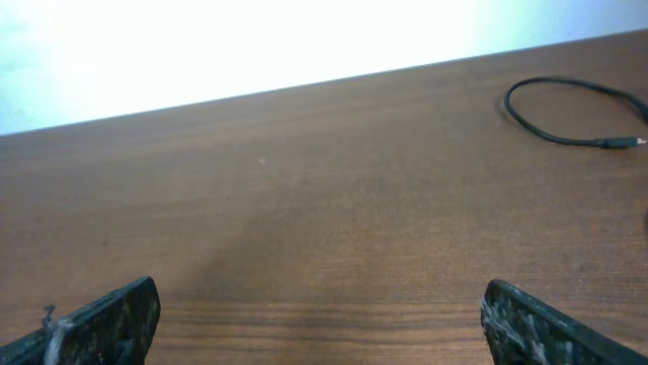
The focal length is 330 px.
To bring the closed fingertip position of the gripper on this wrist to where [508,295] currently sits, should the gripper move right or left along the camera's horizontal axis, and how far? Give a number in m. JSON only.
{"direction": "right", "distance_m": 0.048}

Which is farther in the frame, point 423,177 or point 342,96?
point 342,96

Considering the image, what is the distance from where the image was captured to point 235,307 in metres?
0.262

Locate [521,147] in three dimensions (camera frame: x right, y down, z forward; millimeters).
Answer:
(205, -34, 335)

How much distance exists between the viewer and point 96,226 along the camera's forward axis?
1.232 feet

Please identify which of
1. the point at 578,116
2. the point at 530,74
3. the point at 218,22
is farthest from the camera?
the point at 218,22

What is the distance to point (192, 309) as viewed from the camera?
268mm

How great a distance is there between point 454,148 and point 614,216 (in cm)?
14.6

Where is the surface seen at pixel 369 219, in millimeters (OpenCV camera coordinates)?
(44, 35, 304)

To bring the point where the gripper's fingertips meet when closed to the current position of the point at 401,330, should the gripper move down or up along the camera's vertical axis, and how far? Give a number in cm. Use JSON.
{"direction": "down", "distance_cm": 6.7}

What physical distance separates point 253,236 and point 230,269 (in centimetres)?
3.8

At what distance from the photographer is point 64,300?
0.303 m

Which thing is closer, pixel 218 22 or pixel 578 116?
pixel 578 116

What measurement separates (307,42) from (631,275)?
0.459 meters

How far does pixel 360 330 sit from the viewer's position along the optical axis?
0.230 meters

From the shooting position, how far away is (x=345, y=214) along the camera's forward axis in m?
0.314

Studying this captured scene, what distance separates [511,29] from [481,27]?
44 mm

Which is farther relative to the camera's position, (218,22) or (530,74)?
(218,22)

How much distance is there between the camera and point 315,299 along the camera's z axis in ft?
0.833

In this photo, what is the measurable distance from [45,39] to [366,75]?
1.704 feet

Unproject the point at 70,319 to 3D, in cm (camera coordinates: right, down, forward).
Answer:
(-5.2, 2.9, 6.7)

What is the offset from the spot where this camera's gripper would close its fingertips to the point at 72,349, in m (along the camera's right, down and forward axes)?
(-0.049, -0.002, -0.031)

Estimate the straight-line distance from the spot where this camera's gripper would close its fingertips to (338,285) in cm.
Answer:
17.1

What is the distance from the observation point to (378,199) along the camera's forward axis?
0.320 metres

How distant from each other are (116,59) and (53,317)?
1.377ft

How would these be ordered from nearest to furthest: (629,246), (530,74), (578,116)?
1. (629,246)
2. (578,116)
3. (530,74)

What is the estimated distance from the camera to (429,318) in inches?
8.89
